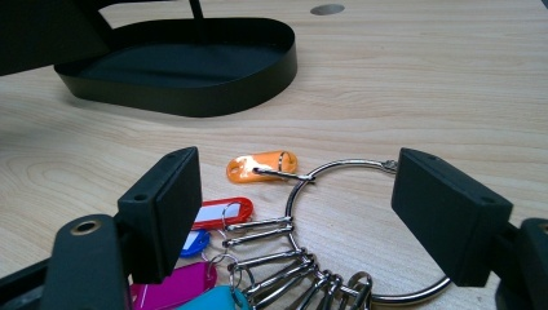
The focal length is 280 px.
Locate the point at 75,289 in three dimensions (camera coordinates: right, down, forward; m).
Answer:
(-0.033, 0.023, 0.047)

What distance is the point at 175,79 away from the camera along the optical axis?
30.8cm

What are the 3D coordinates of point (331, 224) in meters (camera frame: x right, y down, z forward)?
(0.031, 0.038, 0.152)

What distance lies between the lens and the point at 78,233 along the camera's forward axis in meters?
0.061

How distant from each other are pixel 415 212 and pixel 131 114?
0.264m

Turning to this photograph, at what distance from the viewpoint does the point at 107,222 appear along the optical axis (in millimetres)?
64

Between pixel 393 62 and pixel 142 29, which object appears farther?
pixel 142 29

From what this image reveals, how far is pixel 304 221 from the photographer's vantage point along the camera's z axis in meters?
0.156

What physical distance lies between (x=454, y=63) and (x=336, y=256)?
0.221 meters

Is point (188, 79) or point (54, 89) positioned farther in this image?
point (54, 89)

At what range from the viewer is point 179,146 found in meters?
0.223

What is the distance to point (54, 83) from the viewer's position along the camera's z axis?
0.353 metres

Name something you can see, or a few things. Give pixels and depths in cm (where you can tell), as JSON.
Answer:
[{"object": "metal key ring", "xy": [343, 162]}, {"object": "orange tag", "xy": [261, 167], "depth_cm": 18.3}]

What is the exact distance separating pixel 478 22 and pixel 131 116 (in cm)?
38.1

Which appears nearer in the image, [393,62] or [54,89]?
[393,62]

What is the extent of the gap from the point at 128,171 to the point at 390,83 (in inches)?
8.91

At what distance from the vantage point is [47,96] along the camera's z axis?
1.081 ft

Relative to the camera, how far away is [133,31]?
0.395 metres
